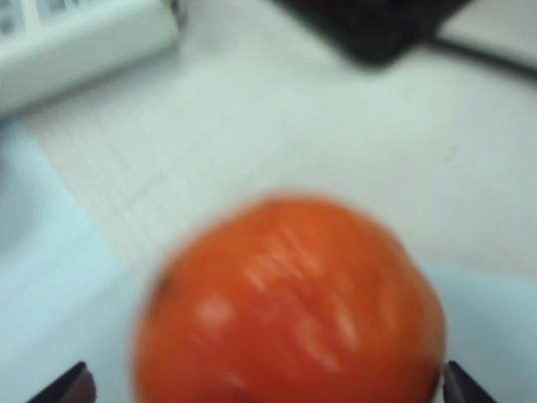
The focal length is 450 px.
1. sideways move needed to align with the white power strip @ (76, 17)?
Left 0.094 m.
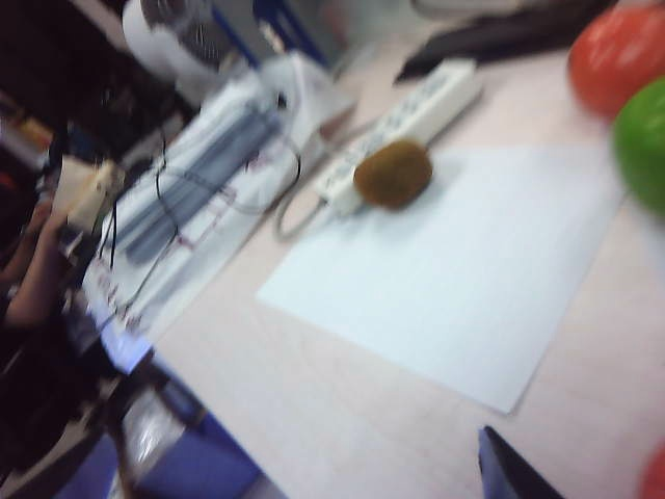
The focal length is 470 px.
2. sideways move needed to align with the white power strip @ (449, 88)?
Right 0.108 m.
